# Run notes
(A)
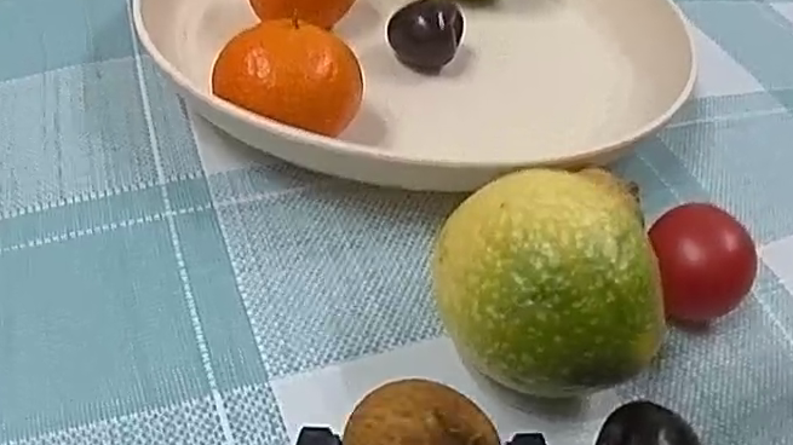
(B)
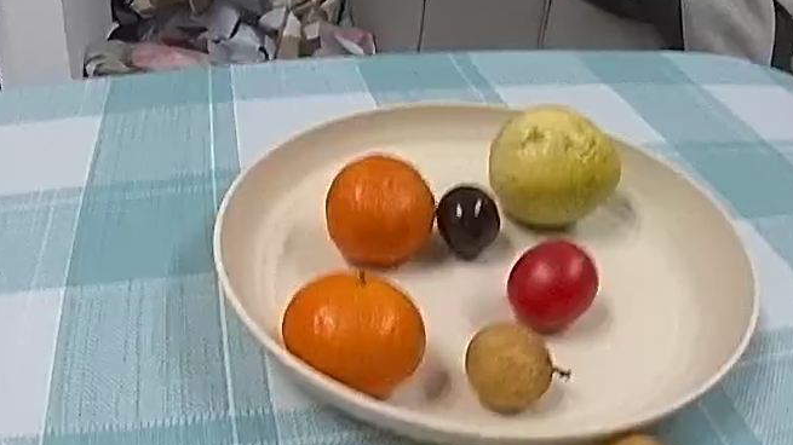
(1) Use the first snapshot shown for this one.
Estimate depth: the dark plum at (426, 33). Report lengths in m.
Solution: That's 0.290 meters.
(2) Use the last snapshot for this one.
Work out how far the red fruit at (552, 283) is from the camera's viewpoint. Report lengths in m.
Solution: Somewhere near 0.295 meters.
